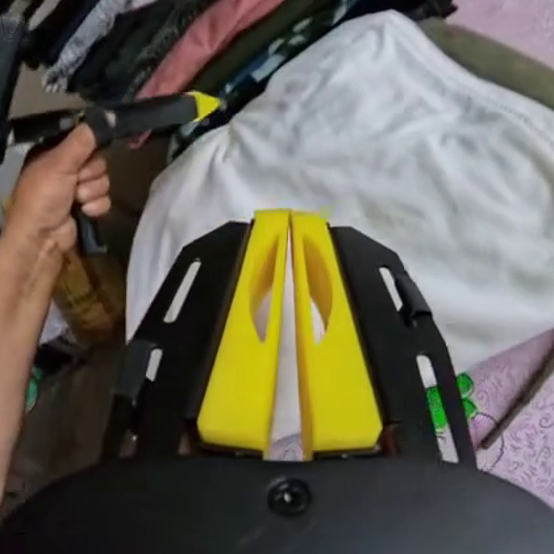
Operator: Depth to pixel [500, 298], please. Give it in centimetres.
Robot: 18 cm.
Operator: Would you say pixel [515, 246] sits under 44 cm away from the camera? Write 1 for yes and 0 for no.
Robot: 1
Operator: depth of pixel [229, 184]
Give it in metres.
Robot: 0.33 m.
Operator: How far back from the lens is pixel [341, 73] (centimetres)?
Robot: 31 cm.
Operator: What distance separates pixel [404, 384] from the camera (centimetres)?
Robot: 7 cm.
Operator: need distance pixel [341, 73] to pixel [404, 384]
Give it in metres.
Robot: 0.32 m.
